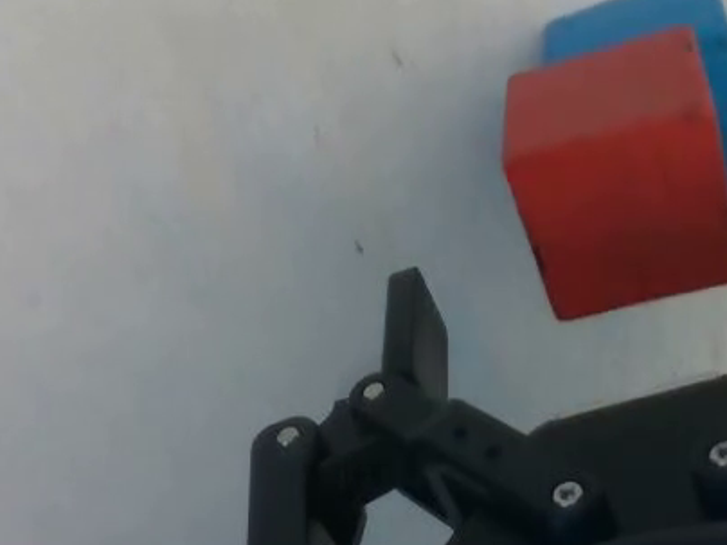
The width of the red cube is 48mm.
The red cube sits 246mm from the camera.
